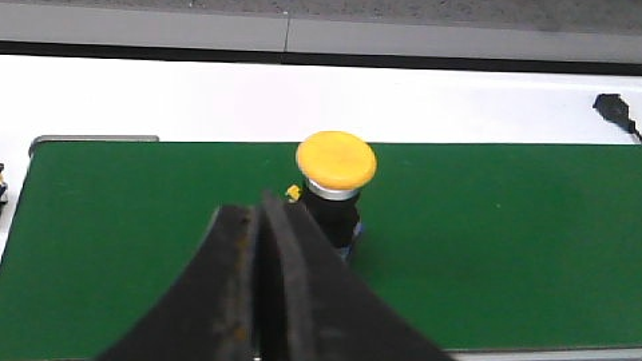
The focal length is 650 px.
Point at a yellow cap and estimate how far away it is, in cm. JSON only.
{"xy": [337, 159], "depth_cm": 31.2}
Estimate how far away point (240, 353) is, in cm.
6.9
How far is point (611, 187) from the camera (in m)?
0.42
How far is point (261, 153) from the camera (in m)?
0.42
